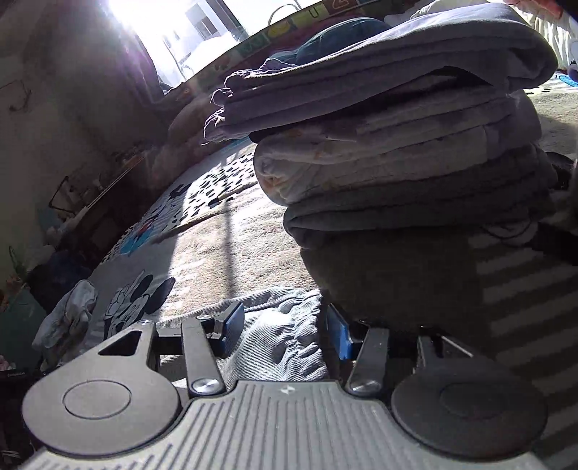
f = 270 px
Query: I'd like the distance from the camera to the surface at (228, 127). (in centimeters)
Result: ~21.0 cm
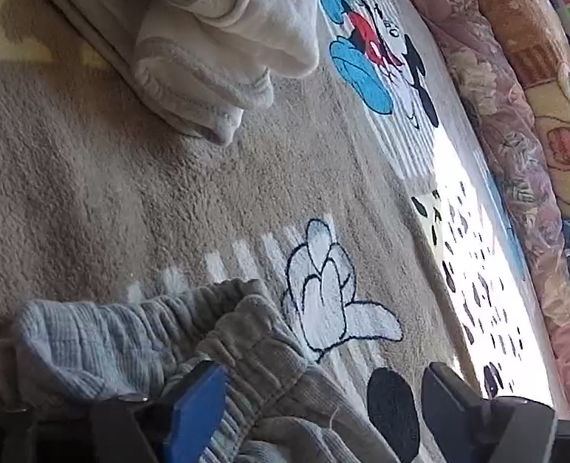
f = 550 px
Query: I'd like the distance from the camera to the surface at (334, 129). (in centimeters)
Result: ~36.8 cm
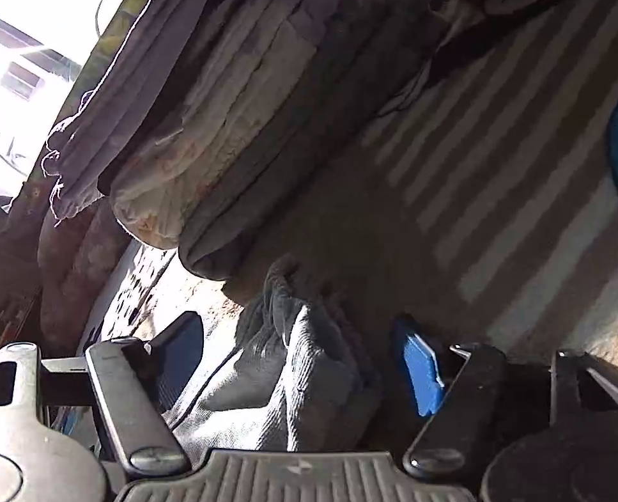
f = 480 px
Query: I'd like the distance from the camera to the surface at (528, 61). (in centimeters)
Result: ~16.7 cm
